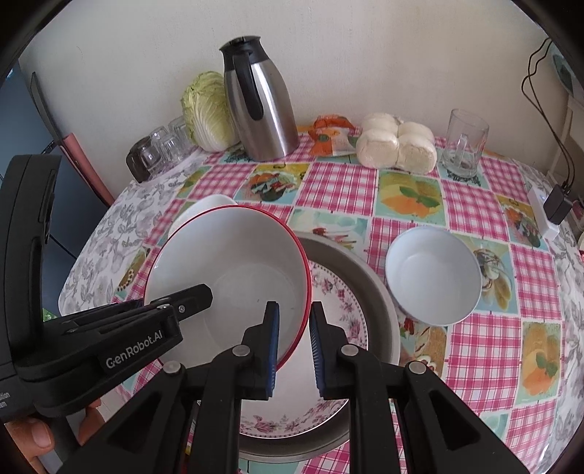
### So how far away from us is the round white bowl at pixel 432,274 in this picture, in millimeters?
About 219 mm.

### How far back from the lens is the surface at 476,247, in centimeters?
About 24.4 cm.

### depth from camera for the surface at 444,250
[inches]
About 8.6 in.

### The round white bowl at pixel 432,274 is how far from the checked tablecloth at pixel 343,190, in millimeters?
About 200 mm.

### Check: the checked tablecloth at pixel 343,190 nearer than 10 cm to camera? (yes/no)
No.

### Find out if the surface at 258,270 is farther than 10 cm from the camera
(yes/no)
Yes.

